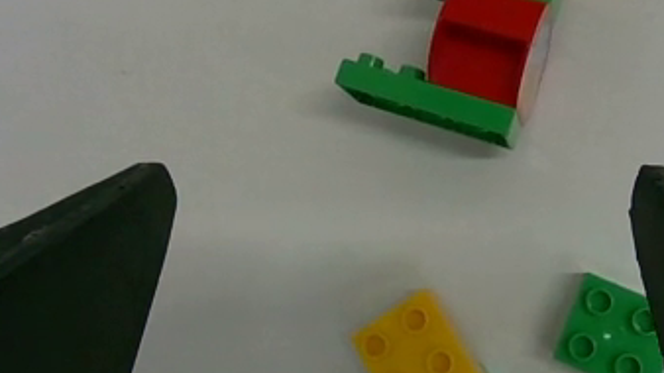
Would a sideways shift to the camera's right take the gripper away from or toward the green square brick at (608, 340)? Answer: toward
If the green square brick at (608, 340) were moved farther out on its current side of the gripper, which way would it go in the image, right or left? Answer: right
